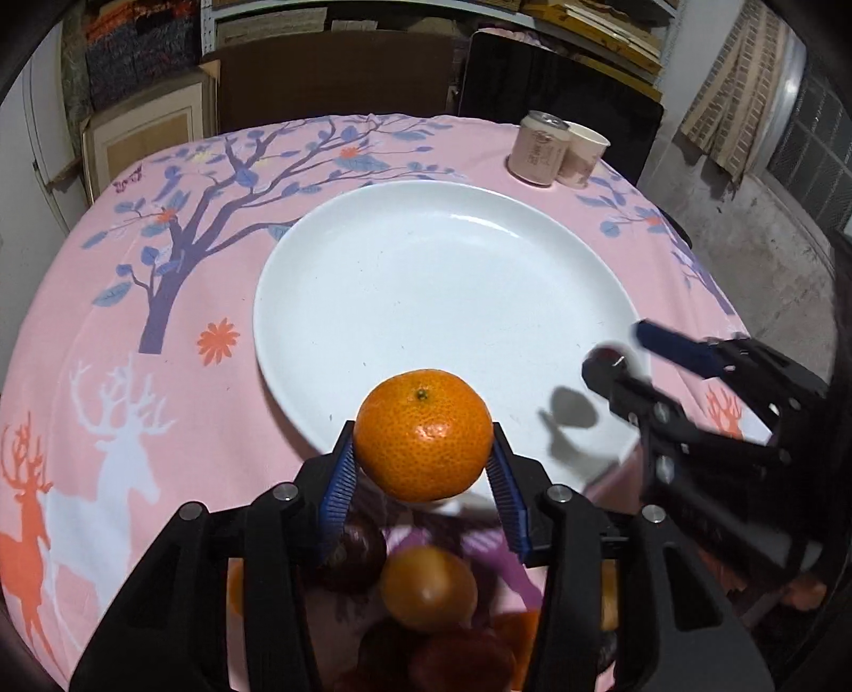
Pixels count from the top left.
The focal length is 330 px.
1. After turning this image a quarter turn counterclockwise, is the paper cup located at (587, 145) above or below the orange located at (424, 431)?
above
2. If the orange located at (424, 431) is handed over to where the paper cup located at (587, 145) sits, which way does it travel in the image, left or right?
right
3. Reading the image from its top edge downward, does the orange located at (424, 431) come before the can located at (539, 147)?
no
